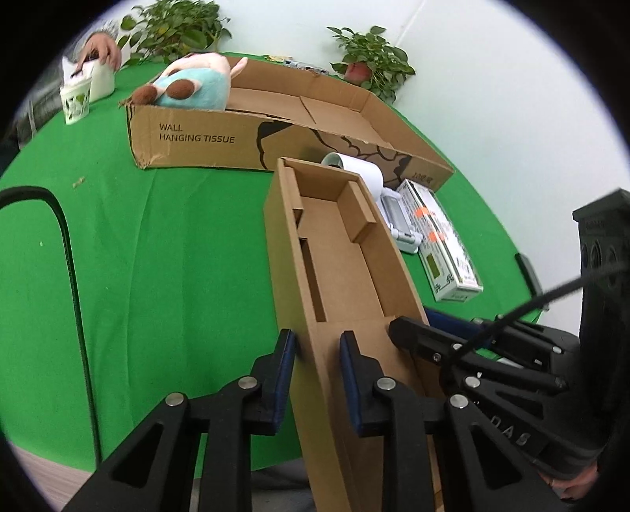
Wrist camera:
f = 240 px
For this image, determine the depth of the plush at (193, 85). About 13.0 centimetres
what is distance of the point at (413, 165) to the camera About 27.0 centimetres
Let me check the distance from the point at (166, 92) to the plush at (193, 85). About 2.3 centimetres
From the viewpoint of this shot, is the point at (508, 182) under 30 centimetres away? No
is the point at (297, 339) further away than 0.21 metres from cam No
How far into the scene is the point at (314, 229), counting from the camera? About 19.2 centimetres
